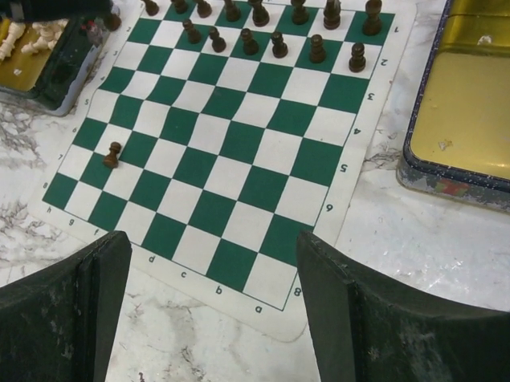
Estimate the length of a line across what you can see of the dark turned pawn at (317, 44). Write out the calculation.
Real size: about 2.6 cm
Endpoints: (317, 34), (317, 62)
Size in pixels = 62 - 34 = 28 px
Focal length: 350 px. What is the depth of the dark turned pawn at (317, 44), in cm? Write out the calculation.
Distance = focal length * real size / size in pixels = 350 * 2.6 / 28 = 32.5 cm
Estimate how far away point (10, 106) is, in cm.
47.4
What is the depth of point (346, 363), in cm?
8.7
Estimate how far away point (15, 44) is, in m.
0.51
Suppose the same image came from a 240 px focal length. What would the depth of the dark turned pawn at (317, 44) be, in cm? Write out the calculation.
Distance = focal length * real size / size in pixels = 240 * 2.6 / 28 = 22.3 cm
